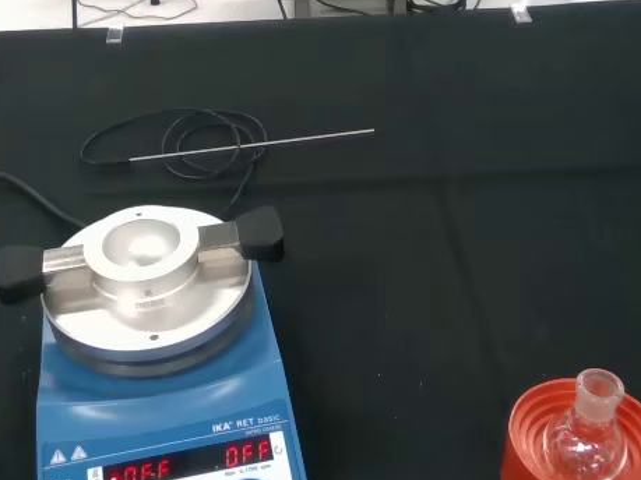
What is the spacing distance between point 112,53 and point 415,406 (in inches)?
23.63

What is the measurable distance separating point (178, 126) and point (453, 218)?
30.7cm

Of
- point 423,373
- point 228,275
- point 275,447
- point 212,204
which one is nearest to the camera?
point 275,447

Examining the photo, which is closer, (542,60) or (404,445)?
(404,445)

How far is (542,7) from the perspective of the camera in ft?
3.523

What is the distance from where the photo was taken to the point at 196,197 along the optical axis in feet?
2.603

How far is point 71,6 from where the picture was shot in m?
2.645

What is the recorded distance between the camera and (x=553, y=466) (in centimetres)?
53.3

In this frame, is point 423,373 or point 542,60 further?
point 542,60

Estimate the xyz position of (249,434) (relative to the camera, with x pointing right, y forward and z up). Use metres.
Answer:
(-0.044, 0.532, -0.121)

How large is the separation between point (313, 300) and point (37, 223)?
27.0 centimetres

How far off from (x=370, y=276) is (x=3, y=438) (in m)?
0.306

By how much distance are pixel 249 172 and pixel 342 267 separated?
15.9 centimetres

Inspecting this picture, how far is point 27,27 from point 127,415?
235.9 centimetres

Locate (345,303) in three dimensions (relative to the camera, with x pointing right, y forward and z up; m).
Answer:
(0.020, 0.689, -0.051)

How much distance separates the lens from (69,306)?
22.20 inches

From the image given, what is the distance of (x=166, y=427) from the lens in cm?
53.4

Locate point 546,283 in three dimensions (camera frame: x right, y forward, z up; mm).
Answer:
(185, 705, -36)

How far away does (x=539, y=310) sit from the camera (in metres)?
0.683

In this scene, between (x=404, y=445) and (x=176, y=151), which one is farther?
(x=176, y=151)

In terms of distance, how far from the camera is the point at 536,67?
0.961 m

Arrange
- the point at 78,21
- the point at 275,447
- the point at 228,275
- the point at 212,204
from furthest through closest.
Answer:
1. the point at 78,21
2. the point at 212,204
3. the point at 228,275
4. the point at 275,447

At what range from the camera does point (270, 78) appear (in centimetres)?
95.2
